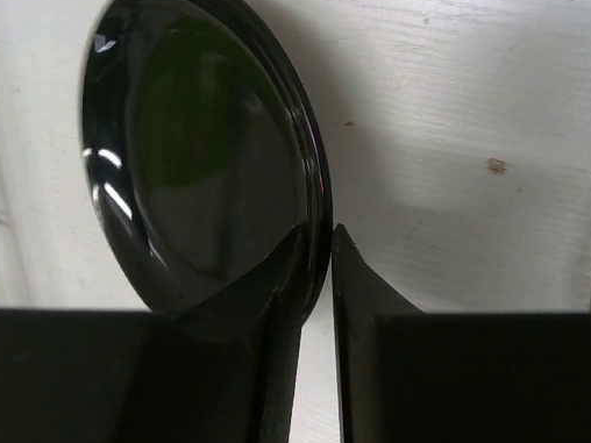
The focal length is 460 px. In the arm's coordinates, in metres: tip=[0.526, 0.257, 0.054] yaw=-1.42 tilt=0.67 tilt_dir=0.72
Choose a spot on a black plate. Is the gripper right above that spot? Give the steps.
Black plate: at (205, 157)
Spot straight below the gripper: (330, 225)
Gap right in the image ≈ -0.066 m
Gap up in the image ≈ 0.012 m
Image right, in the arm's axes = (cos(yaw), sin(yaw)) = (cos(-1.42), sin(-1.42)) = (0.150, -0.989)
Image up, in the arm's axes = (-sin(yaw), cos(yaw)) = (0.989, 0.150)
Move = gap right * image right + gap up * image up = -0.066 * (0.150, -0.989) + 0.012 * (0.989, 0.150) = (0.002, 0.067) m
New position = tip + move = (0.526, 0.257) + (0.002, 0.067) = (0.528, 0.324) m
Length of the move = sqrt(0.002^2 + 0.067^2) = 0.067 m
Lined up (within 0.02 m)? 0.067 >= 0.02, so no
